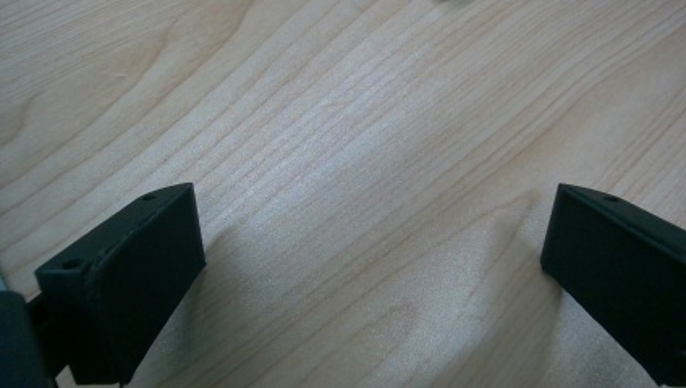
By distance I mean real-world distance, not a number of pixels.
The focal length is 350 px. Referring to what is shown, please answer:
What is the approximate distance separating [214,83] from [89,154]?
4.5cm

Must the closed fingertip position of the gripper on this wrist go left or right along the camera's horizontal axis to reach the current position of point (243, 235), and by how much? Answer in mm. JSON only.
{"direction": "left", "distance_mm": 38}

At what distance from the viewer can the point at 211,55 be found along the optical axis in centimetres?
12.5

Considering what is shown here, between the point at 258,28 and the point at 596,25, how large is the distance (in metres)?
0.127

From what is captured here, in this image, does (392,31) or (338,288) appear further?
(392,31)

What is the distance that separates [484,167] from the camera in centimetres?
10.7

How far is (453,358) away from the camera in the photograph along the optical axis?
0.279 feet

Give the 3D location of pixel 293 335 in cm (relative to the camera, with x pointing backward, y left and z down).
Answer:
(-8.7, 1.2, 3.5)

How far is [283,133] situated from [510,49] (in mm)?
87

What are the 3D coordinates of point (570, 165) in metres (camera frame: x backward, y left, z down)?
(-0.107, -0.070, -0.009)

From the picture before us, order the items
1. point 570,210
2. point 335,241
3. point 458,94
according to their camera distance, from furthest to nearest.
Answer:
point 458,94 → point 335,241 → point 570,210

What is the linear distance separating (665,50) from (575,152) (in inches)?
2.41

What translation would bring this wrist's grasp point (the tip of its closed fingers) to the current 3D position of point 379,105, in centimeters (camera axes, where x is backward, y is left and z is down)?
(-0.4, -0.2, -3.1)

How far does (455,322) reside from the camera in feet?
0.290

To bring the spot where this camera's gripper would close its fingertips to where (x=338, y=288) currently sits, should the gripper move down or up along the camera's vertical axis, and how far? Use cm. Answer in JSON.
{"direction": "down", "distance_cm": 2.3}

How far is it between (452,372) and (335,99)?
0.284ft

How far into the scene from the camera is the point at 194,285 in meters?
0.093

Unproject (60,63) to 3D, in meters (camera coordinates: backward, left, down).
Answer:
(-0.124, 0.101, -0.047)

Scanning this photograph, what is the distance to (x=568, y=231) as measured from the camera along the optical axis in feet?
0.253

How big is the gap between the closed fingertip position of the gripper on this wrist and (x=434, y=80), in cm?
4.7

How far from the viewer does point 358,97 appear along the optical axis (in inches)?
4.61

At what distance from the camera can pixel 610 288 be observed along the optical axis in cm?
6.8

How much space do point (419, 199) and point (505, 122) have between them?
0.134 ft

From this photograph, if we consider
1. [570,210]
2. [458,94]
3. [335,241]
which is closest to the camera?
[570,210]

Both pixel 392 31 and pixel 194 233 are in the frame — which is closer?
pixel 194 233

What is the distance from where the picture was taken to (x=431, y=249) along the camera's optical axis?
0.096 meters

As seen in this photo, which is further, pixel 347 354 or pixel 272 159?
pixel 272 159
